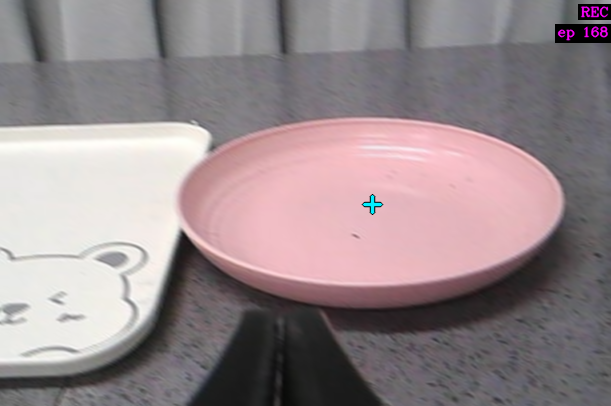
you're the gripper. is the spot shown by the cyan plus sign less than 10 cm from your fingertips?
No.

